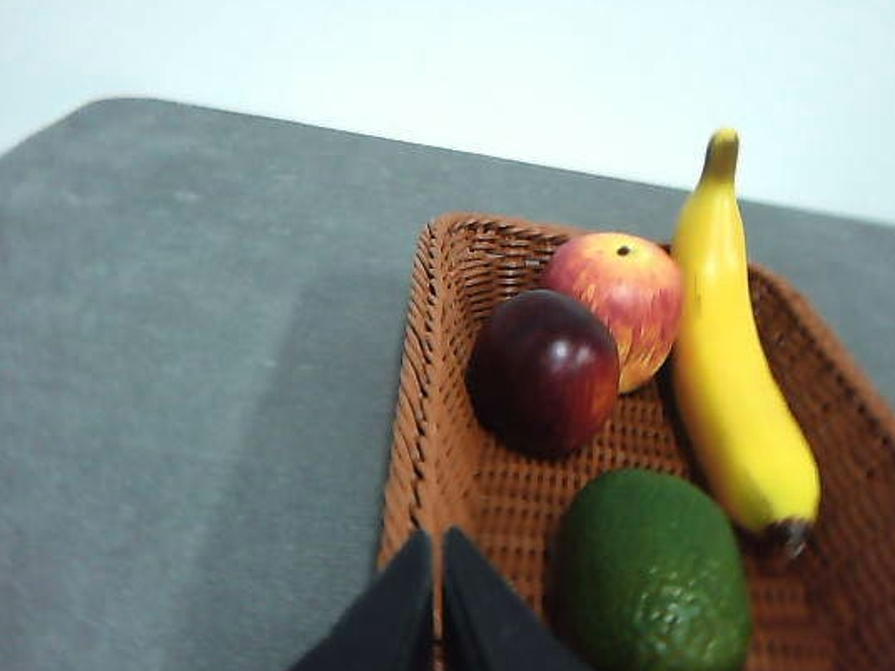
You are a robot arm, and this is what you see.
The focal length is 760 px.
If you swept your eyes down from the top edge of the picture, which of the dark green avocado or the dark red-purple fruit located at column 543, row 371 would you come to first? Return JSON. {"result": "the dark red-purple fruit"}
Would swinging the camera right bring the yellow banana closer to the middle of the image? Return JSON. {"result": "yes"}
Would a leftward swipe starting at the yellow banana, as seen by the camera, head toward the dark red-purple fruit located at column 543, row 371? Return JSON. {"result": "yes"}
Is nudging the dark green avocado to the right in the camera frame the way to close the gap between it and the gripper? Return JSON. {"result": "no"}
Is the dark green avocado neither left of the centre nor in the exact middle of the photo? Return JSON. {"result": "yes"}
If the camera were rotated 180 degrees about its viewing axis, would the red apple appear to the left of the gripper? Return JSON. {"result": "yes"}
